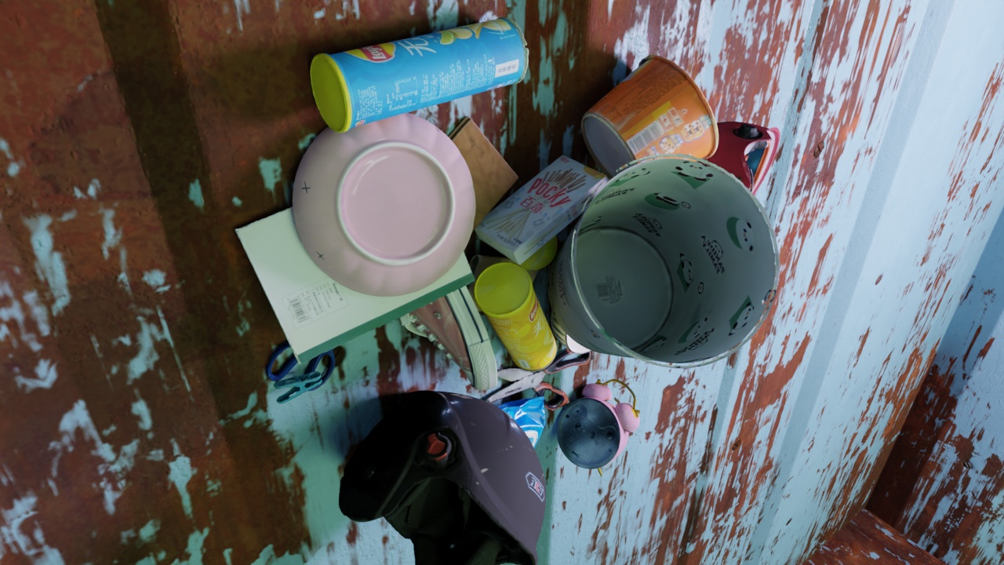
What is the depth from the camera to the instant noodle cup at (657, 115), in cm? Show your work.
Edge pixels: (581, 123), (717, 124)
Physical size parallel to the image plane ≈ 17.1 cm
Size in the image = √((717 - 581)² + (124 - 123)²) = 136 px
Focal length ≈ 720 px
Distance = focal length · physical size / size in the image = 720 · 17.1 / 136 = 90.5 cm
